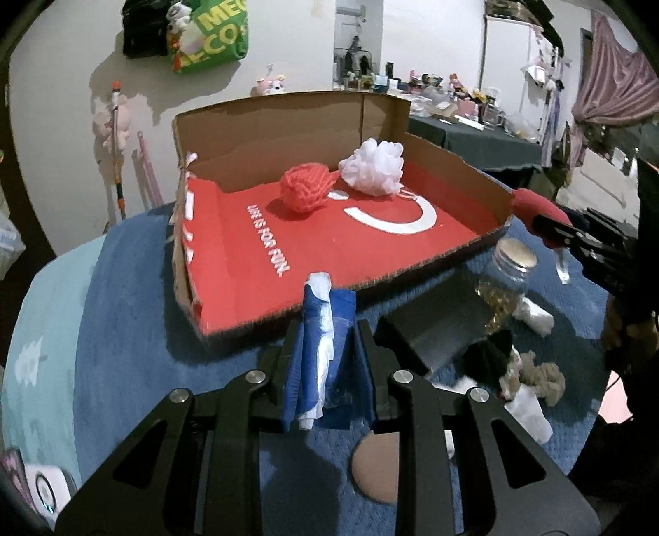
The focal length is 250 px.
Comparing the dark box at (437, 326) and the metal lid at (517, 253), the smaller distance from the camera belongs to the dark box.
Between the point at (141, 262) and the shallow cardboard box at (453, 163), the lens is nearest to the point at (141, 262).
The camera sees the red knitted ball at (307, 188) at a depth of 28 cm.
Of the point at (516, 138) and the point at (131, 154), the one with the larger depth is the point at (516, 138).
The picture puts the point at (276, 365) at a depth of 9 cm.
